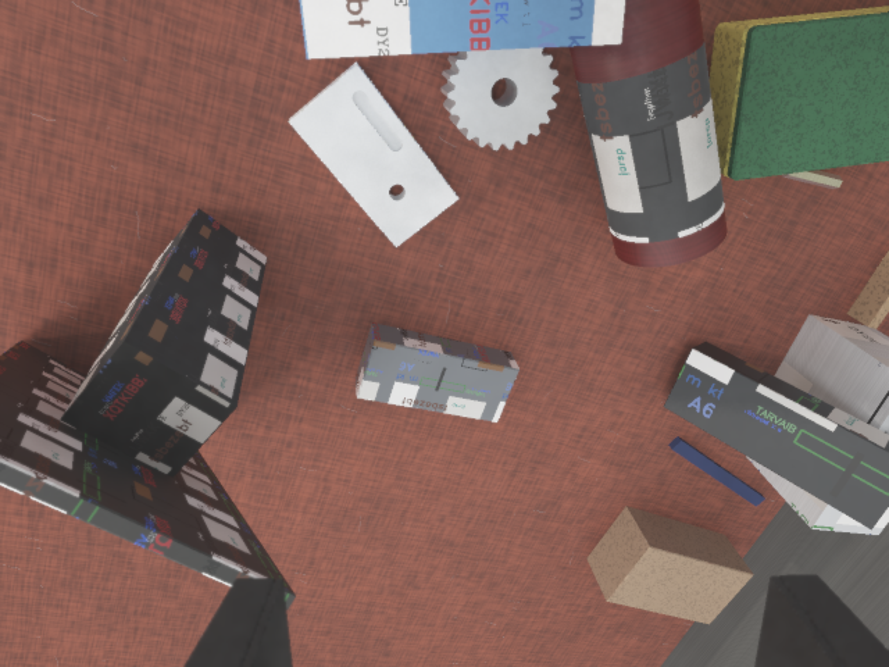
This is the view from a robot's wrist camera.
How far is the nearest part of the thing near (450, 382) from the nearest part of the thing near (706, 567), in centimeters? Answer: 15.5
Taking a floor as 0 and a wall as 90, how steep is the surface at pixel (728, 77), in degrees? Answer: 90
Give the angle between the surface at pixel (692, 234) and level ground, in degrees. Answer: 1
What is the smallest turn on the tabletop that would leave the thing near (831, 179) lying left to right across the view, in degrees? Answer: 14
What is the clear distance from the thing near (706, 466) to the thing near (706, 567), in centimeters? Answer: 3.6
